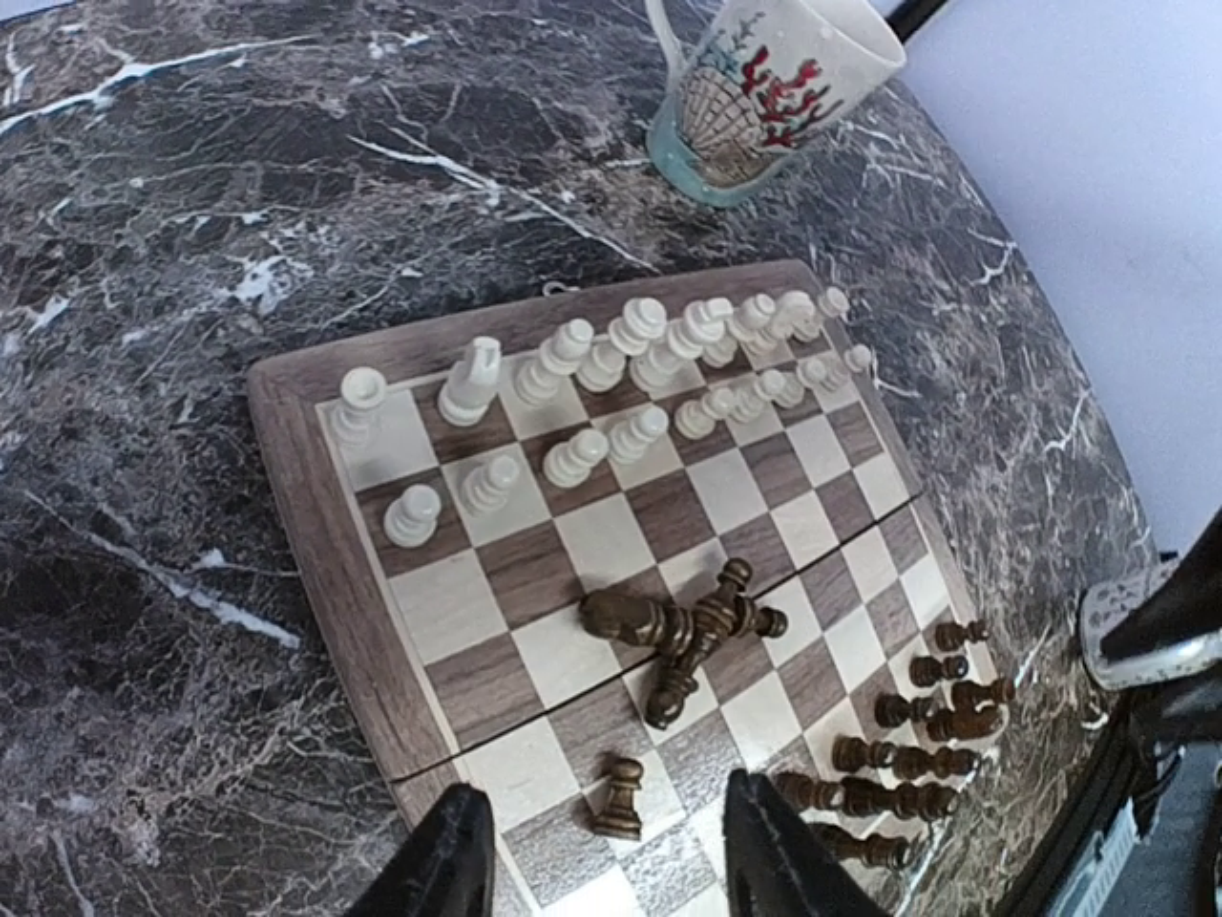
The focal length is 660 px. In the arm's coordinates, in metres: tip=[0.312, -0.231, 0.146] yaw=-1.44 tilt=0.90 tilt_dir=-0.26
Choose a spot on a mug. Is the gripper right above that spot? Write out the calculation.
Mug: pixel (778, 67)
Where the gripper would land: (456, 763)
Gap right in the image ≈ 0.108 m
Gap up in the image ≈ 0.287 m
Image right, in the arm's axes = (cos(yaw), sin(yaw)) = (cos(-1.44), sin(-1.44)) = (0.130, -0.991)
Image up, in the arm's axes = (-sin(yaw), cos(yaw)) = (0.991, 0.130)
Move = gap right × image right + gap up × image up = 0.108 × (0.130, -0.991) + 0.287 × (0.991, 0.130) = (0.298, -0.070) m
Goal = tip + move = (0.312, -0.231) + (0.298, -0.070) = (0.610, -0.301) m
Length of the move = √(0.298² + (-0.070)²) = 0.306 m
Lined up (within 0.02 m)? 0.306 ≥ 0.02, so no
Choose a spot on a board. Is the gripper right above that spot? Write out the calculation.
Board: pixel (472, 673)
Where the gripper would land: (456, 763)
Gap right in the image ≈ 0.005 m
Gap up in the image ≈ 0.030 m
Image right, in the arm's axes = (cos(yaw), sin(yaw)) = (cos(-1.44), sin(-1.44)) = (0.130, -0.991)
Image up, in the arm's axes = (-sin(yaw), cos(yaw)) = (0.991, 0.130)
Move = gap right × image right + gap up × image up = 0.005 × (0.130, -0.991) + 0.030 × (0.991, 0.130) = (0.030, -0.001) m
Goal = tip + move = (0.312, -0.231) + (0.030, -0.001) = (0.342, -0.232) m
Length of the move = √(0.030² + (-0.001)²) = 0.030 m
Lined up (within 0.02 m)? 0.030 ≥ 0.02, so no
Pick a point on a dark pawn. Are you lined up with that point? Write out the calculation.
Dark pawn: pixel (927, 669)
Where the gripper would land: (456, 763)
Gap right in the image ≈ 0.213 m
Gap up in the image ≈ 0.026 m
Image right, in the arm's axes = (cos(yaw), sin(yaw)) = (cos(-1.44), sin(-1.44)) = (0.130, -0.991)
Image up, in the arm's axes = (-sin(yaw), cos(yaw)) = (0.991, 0.130)
Move = gap right × image right + gap up × image up = 0.213 × (0.130, -0.991) + 0.026 × (0.991, 0.130) = (0.053, -0.208) m
Goal = tip + move = (0.312, -0.231) + (0.053, -0.208) = (0.365, -0.439) m
Length of the move = √(0.053² + (-0.208)²) = 0.215 m
Lined up (within 0.02 m)? 0.215 ≥ 0.02, so no
